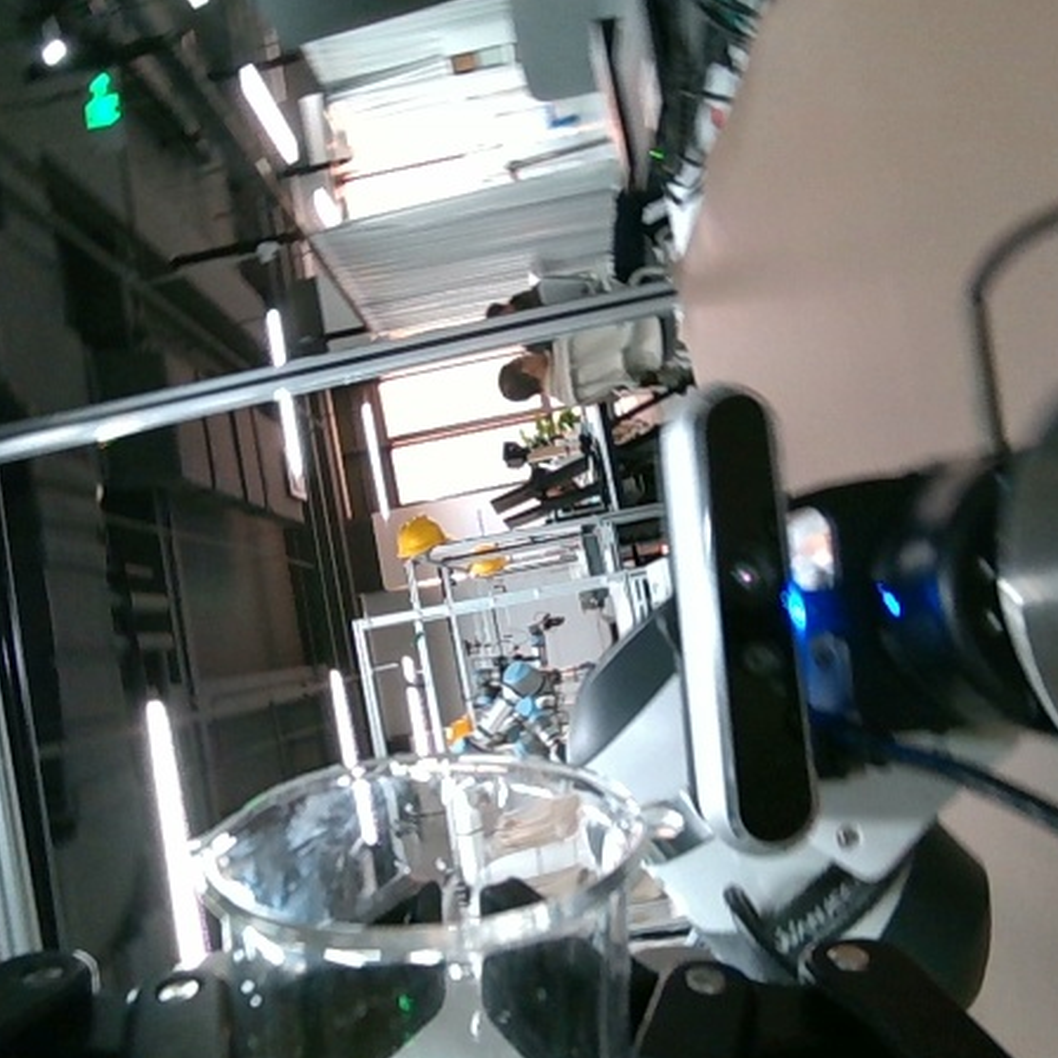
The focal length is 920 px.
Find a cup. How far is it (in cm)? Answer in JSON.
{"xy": [405, 950], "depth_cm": 10.0}
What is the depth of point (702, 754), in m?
0.18
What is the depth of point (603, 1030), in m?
0.10
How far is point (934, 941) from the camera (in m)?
0.23
